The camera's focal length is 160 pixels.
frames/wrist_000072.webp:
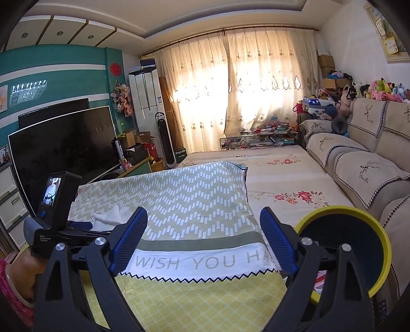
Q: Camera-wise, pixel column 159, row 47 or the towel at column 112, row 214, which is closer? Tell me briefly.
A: The nearer one is the towel at column 112, row 214.
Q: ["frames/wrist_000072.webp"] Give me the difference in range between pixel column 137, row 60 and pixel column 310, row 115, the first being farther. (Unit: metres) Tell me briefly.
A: It's 0.74 m farther away.
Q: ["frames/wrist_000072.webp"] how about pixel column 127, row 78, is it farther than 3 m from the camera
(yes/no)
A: No.
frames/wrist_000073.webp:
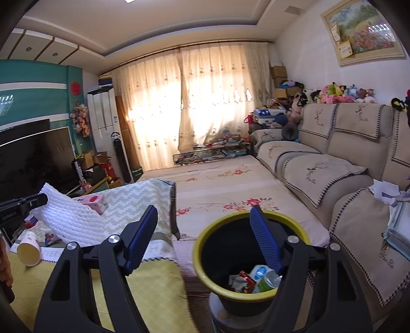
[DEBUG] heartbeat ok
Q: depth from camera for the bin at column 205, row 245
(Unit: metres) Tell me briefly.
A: Roughly 0.30 m from the viewpoint.
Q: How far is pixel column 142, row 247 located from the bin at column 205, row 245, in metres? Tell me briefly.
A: That's roughly 0.26 m.
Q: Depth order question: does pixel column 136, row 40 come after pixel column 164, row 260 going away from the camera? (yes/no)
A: Yes.
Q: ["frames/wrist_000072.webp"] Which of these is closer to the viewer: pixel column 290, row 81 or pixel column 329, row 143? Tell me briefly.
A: Pixel column 329, row 143, I think.
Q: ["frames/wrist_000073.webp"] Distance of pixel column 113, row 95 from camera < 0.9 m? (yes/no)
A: No.
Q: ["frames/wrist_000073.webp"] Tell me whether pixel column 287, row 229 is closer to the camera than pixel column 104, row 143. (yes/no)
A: Yes.
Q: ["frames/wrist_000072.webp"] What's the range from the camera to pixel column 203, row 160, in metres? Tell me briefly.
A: Around 2.22 m.
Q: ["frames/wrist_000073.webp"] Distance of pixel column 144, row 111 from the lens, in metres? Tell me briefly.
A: About 2.61 m.
